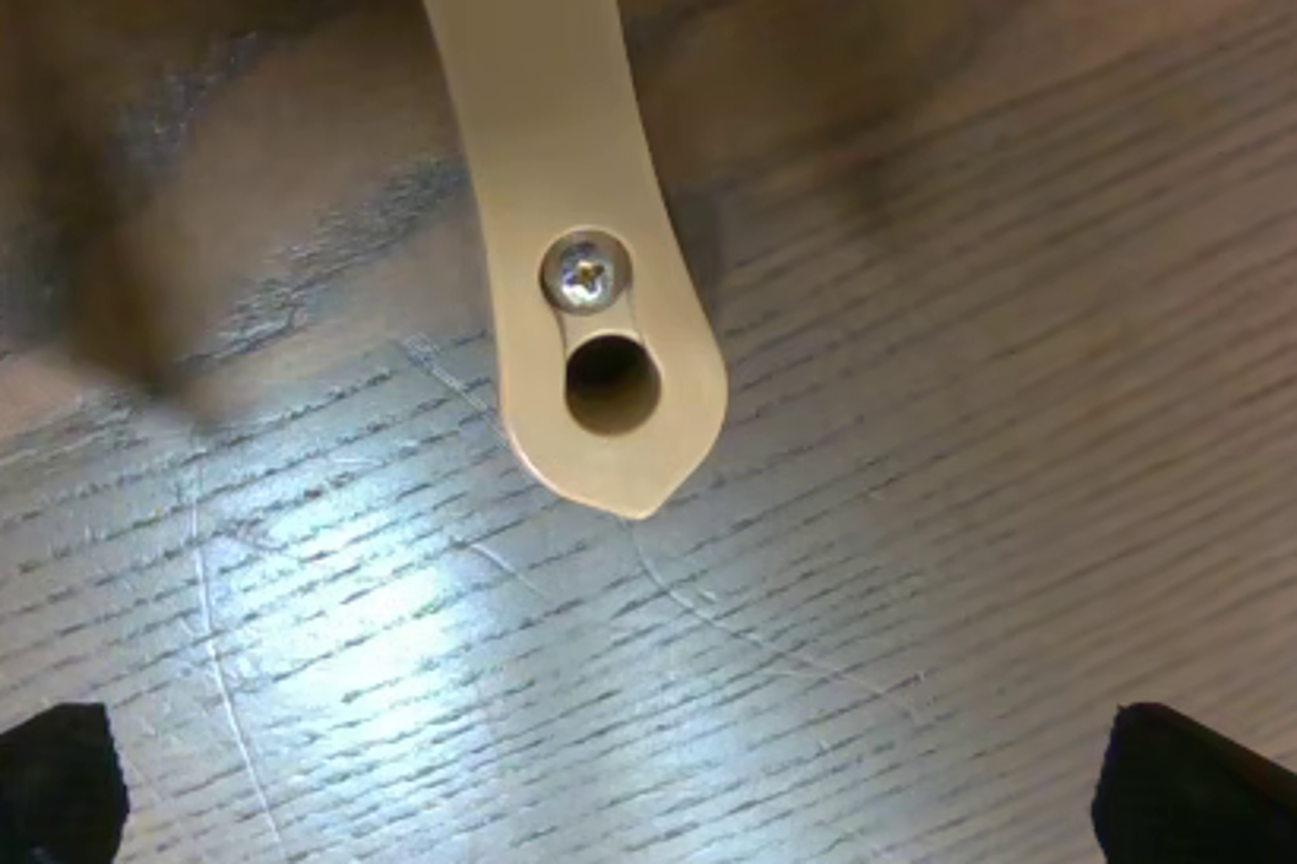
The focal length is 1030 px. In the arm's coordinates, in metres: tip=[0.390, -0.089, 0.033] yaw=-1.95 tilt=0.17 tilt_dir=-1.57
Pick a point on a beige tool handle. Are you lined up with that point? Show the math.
Beige tool handle: pixel (615, 390)
Where the gripper would land: (549, 560)
Offset right in the picture: about 0.006 m
Offset up in the picture: about 0.028 m
Picture right, in the arm's axes = (cos(yaw), sin(yaw)) = (cos(-1.95), sin(-1.95)) = (-0.370, -0.929)
Picture up, in the arm's axes = (-sin(yaw), cos(yaw)) = (0.929, -0.370)
Move = offset right * picture right + offset up * picture up = 0.006 * (-0.370, -0.929) + 0.028 * (0.929, -0.370) = (0.024, -0.016) m
New position = tip + move = (0.390, -0.089) + (0.024, -0.016) = (0.414, -0.105) m
Distance to move = sqrt(0.024^2 + (-0.016)^2) = 0.029 m
Lined up (within 0.02 m)? 0.029 >= 0.02, so no
